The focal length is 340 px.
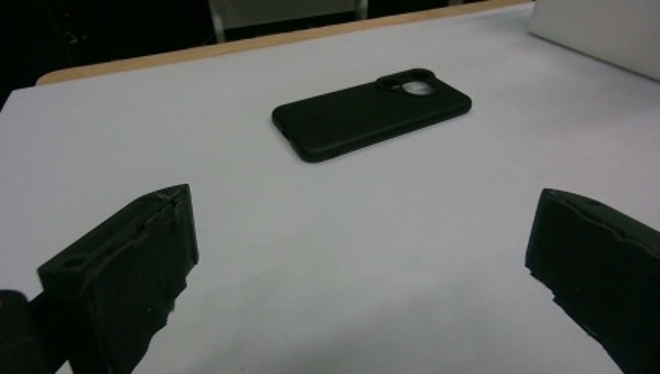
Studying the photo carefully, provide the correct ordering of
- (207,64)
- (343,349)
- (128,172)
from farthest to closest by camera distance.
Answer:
(207,64)
(128,172)
(343,349)

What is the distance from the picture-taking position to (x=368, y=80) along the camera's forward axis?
0.339 metres

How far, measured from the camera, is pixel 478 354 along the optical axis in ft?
0.477

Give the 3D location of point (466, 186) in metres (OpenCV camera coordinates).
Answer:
(0.092, 0.000, 0.225)

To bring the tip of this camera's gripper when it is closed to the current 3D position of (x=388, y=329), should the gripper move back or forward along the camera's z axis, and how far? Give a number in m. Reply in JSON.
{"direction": "forward", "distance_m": 0.041}

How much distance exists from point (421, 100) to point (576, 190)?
13.3 centimetres

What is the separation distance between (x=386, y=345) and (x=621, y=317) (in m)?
0.098

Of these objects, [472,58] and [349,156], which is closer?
[349,156]

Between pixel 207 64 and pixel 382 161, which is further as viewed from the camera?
pixel 207 64

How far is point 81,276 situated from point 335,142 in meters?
0.202

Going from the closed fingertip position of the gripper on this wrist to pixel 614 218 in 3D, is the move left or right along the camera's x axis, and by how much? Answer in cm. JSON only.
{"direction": "right", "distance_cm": 5.0}

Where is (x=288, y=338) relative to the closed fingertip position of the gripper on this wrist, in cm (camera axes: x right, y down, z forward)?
(-2.8, 6.1, 3.8)

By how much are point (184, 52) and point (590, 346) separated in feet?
1.613

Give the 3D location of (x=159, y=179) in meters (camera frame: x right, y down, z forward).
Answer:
(-0.115, -0.005, 0.228)

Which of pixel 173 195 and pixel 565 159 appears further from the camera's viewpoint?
pixel 565 159

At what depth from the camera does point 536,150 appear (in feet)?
0.832

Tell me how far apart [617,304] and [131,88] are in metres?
0.379

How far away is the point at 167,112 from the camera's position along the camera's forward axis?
29.2 centimetres

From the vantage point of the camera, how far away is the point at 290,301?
0.164 m

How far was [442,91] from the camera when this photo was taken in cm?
30.1

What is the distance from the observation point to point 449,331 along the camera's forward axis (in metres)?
0.153

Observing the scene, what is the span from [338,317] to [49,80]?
17.34 inches

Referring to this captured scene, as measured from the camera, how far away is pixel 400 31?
1.453 feet

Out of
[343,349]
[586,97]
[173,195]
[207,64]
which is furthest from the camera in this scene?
[207,64]

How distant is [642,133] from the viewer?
27.1 cm

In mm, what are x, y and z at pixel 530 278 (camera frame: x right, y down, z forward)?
(104, 47, 173)

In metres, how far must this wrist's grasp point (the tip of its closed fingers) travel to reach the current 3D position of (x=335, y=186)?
0.112
